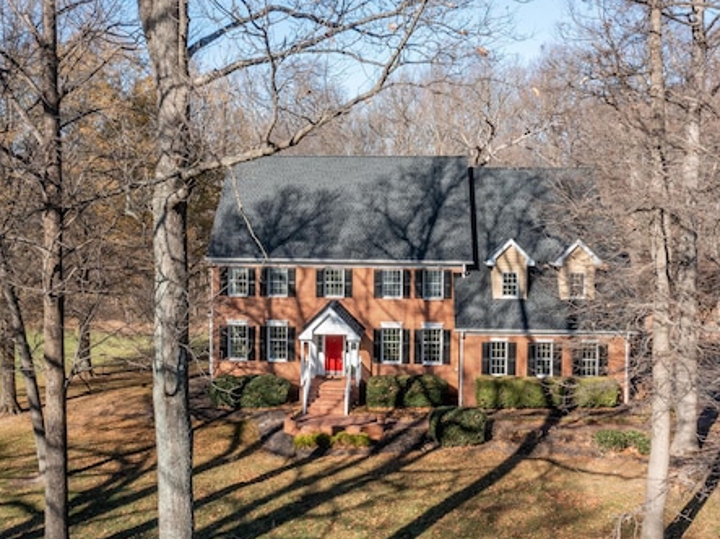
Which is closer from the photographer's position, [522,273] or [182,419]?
[182,419]

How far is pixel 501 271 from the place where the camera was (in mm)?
24319

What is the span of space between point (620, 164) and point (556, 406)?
925cm

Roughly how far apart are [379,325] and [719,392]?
1699 cm

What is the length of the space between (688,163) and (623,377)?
1000 cm

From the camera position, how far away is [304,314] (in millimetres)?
25710

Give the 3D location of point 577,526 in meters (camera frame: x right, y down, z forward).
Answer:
(4.74, 5.59, 14.73)

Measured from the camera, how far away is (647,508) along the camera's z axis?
12428 millimetres

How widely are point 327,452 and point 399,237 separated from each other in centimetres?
875

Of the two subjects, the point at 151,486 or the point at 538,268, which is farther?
the point at 538,268

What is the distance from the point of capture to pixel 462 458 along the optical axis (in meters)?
19.2

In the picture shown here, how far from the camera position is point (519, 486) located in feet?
56.3

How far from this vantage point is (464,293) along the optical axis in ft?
81.0

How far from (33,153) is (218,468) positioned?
31.9 ft

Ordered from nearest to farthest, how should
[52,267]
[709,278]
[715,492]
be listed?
1. [52,267]
2. [715,492]
3. [709,278]

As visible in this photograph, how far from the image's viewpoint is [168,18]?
27.3ft

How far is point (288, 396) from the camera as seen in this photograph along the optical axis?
2474 cm

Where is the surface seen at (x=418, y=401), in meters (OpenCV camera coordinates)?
(2.03, 4.54, 23.42)

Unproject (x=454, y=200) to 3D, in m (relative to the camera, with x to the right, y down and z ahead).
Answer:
(3.69, -2.70, 26.24)

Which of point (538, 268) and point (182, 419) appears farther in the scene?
point (538, 268)

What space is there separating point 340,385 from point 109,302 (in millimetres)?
8615

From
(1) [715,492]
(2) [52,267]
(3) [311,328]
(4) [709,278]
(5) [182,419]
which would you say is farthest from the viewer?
(3) [311,328]

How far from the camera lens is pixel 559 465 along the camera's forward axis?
18.4 metres
